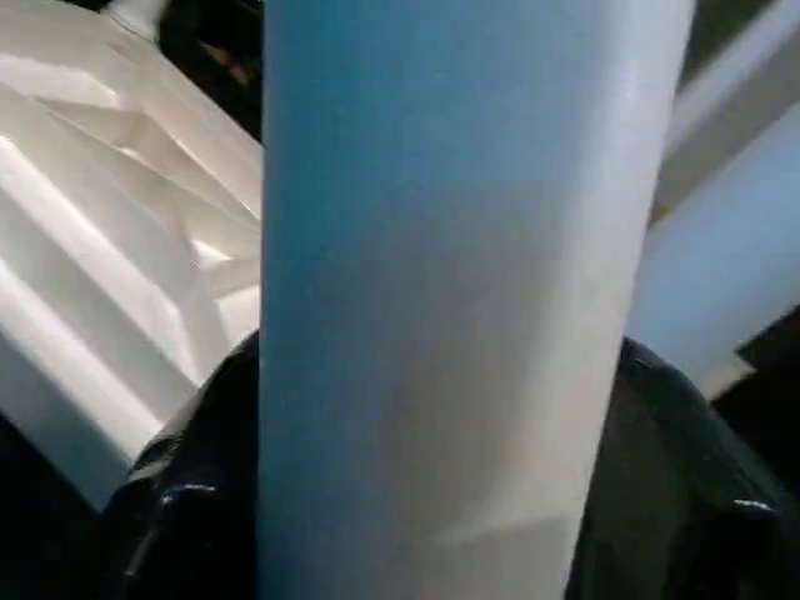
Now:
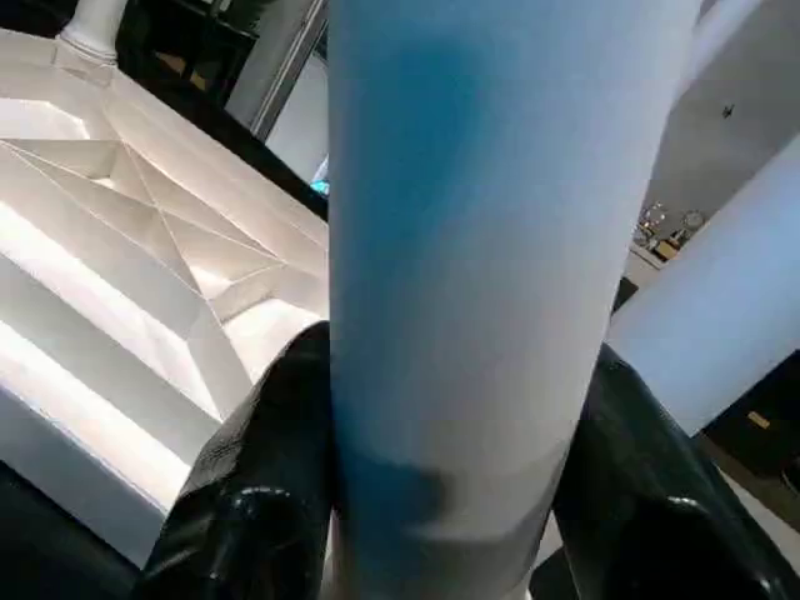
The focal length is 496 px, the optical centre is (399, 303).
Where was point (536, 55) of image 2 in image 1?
out of view
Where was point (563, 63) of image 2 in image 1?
out of view
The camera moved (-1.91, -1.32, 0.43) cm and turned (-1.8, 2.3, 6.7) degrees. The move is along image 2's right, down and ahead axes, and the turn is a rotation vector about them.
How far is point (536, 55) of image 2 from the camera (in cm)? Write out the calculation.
In image 1: out of view, so can't triangulate
Depth ≈ 4.9 cm
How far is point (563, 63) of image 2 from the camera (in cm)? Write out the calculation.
In image 1: out of view, so can't triangulate
Depth ≈ 5.0 cm
